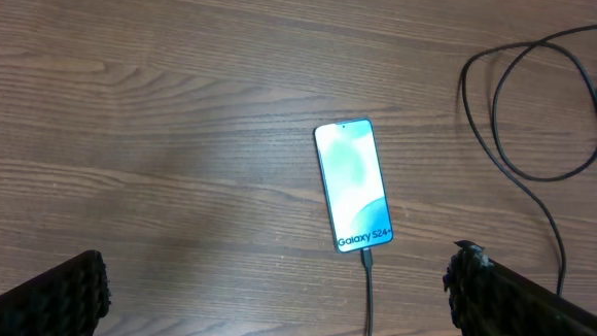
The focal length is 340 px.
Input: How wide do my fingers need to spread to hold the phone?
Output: 7.4 cm
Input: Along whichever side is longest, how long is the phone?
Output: 15.9 cm
